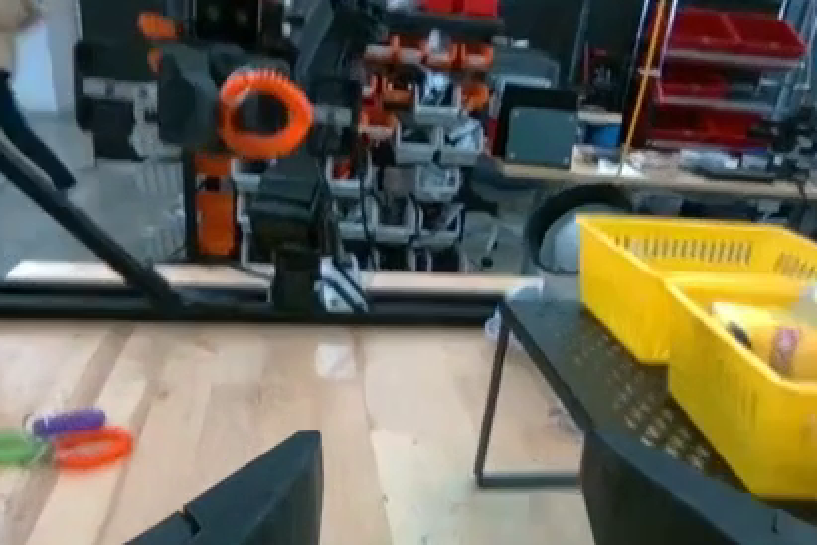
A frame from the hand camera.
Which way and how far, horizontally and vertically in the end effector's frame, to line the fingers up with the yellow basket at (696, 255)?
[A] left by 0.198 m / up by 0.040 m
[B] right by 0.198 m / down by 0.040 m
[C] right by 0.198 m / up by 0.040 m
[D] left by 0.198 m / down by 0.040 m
B

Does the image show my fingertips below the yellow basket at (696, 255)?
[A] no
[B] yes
B

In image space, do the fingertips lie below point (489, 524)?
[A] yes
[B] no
B

